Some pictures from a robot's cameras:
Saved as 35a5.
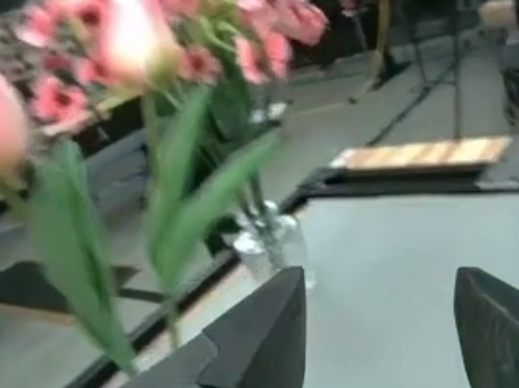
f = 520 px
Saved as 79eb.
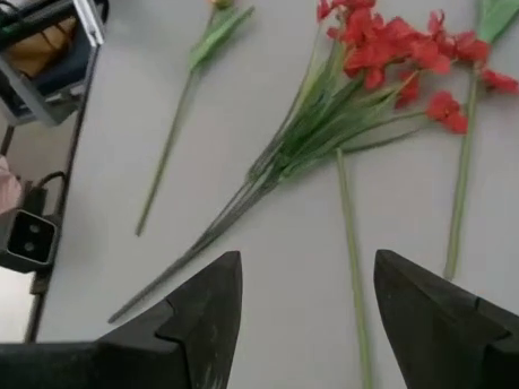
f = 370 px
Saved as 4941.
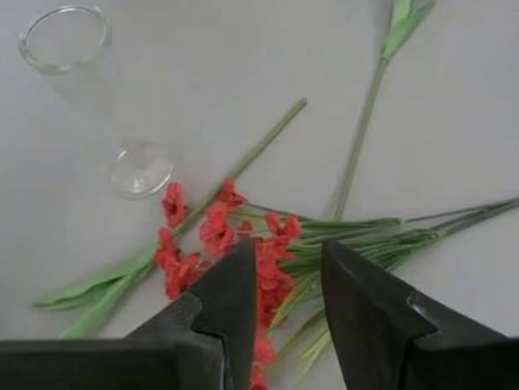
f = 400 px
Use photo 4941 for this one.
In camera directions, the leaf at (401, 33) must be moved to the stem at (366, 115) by 4 cm left, 9 cm down and 3 cm back.
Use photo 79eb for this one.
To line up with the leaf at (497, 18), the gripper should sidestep right.
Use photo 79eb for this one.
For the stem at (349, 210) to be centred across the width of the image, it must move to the left.
